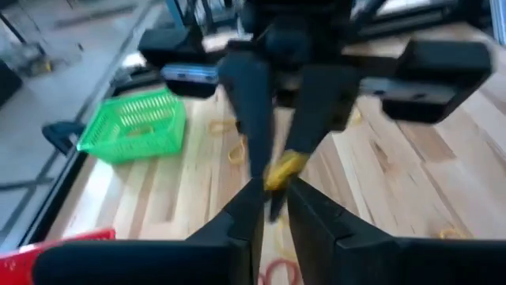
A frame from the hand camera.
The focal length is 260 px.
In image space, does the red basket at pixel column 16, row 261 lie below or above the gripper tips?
below
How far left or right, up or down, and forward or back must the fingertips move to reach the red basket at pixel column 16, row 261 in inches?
left by 10.5 inches, then down by 6.1 inches, then forward by 4.6 inches
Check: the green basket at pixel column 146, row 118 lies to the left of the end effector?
yes
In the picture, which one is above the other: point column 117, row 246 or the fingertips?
the fingertips
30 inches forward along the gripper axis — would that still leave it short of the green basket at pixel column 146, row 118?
no
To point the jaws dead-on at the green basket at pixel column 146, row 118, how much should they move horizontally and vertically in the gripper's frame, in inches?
left by 8.2 inches, then down by 2.3 inches
